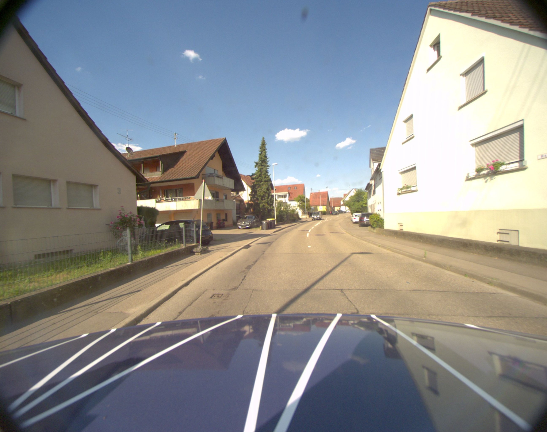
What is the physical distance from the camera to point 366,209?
43.0 m

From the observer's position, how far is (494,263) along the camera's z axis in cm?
558

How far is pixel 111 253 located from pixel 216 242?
5.55 meters

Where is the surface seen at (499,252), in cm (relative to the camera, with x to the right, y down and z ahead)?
(669, 103, 571)

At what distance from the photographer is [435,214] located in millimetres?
8174

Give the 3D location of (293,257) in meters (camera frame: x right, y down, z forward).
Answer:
(0.95, 2.00, 9.75)

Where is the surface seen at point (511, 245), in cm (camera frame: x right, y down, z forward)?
(664, 78, 539)

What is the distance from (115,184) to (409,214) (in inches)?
558

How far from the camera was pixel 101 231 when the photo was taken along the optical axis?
26.2 ft

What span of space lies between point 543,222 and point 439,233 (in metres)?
3.21

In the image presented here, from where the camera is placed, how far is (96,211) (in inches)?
310

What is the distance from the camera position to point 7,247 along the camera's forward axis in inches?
221

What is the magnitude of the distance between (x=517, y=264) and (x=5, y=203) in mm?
14580

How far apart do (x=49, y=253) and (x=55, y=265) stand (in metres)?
1.40

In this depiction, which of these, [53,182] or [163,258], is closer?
[163,258]

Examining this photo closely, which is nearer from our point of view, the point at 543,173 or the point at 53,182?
the point at 543,173

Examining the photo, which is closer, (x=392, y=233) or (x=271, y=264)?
(x=271, y=264)

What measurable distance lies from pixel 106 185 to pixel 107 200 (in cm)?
61

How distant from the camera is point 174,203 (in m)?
18.7

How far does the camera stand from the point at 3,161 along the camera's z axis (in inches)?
220

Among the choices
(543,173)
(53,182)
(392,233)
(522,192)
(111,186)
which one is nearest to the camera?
(543,173)

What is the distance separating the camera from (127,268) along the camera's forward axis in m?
5.11

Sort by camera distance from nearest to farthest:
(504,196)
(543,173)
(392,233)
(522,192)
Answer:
(543,173), (522,192), (504,196), (392,233)
